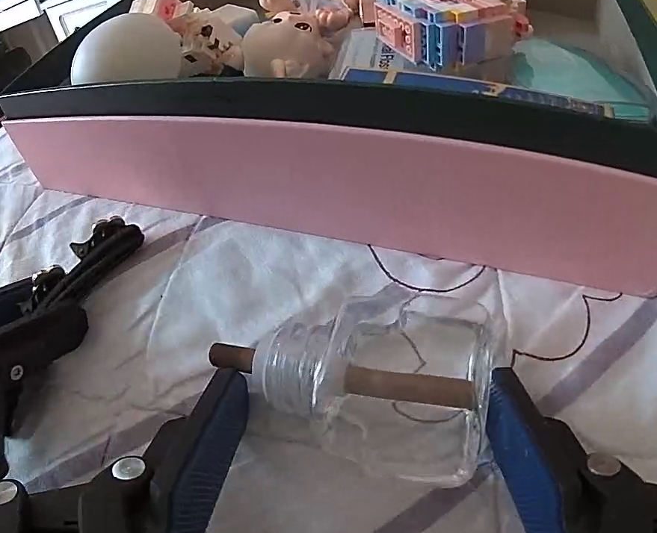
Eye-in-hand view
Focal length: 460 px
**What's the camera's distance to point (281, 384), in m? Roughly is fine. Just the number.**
0.11

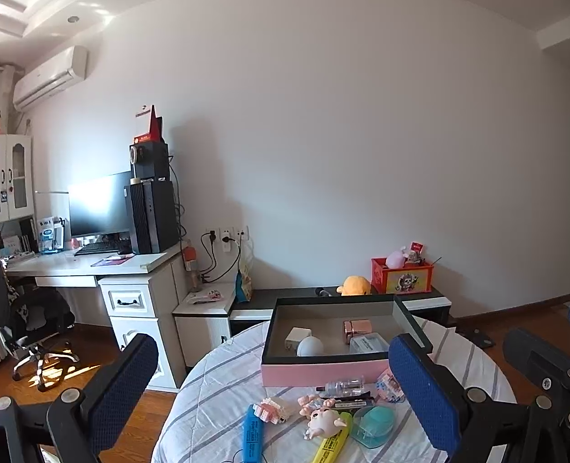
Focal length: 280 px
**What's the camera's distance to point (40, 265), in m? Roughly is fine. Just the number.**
1.21

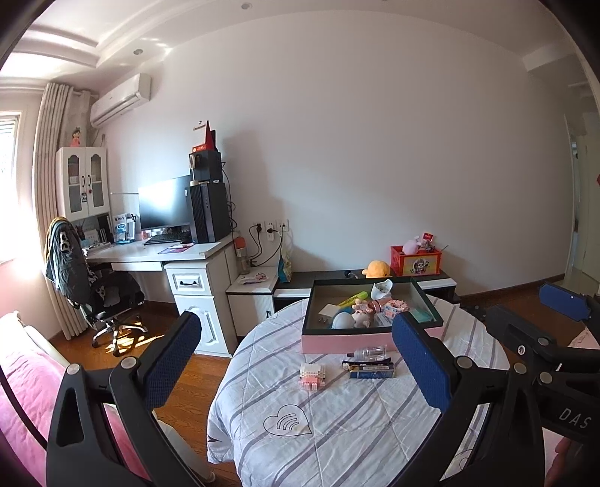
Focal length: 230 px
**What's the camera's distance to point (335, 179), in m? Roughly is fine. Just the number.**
1.51

